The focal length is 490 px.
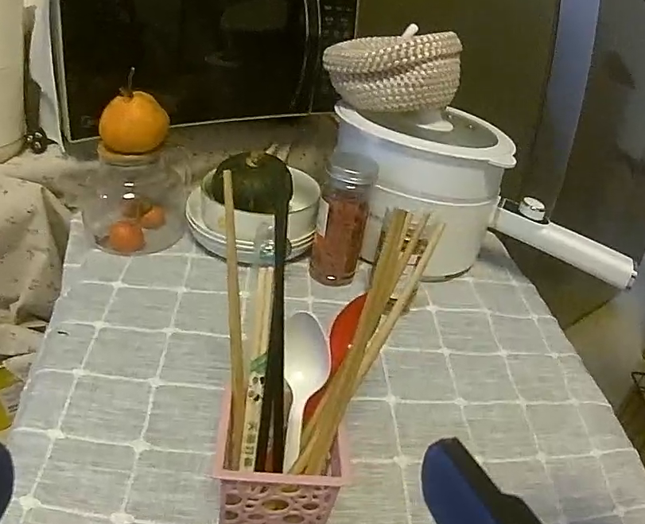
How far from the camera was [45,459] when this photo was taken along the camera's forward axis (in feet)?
1.024

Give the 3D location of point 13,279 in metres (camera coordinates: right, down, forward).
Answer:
(-0.429, 0.018, 0.589)

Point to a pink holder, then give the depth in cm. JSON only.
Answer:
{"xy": [283, 506], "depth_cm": 26.1}

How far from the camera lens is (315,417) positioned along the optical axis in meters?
0.288

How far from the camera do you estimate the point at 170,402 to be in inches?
15.36

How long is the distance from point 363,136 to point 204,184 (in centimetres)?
20.2

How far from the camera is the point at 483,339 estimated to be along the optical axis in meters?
0.534

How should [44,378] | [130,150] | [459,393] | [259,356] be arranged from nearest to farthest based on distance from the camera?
[259,356], [44,378], [459,393], [130,150]

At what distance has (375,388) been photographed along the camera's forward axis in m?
0.450

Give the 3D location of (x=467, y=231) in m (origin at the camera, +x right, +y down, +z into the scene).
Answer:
(0.178, -0.039, 0.580)

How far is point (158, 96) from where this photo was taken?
0.599m

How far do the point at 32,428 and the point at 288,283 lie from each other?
32.5 cm

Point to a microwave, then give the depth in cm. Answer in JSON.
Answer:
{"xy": [198, 37], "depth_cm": 58.7}

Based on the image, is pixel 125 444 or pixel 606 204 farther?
pixel 606 204

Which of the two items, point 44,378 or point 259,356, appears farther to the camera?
point 44,378

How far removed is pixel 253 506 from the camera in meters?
0.258

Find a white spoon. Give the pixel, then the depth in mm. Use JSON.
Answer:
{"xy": [307, 355], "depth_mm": 297}

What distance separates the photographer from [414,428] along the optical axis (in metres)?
0.413

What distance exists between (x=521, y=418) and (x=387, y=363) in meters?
0.150

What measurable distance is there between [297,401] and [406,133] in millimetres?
361
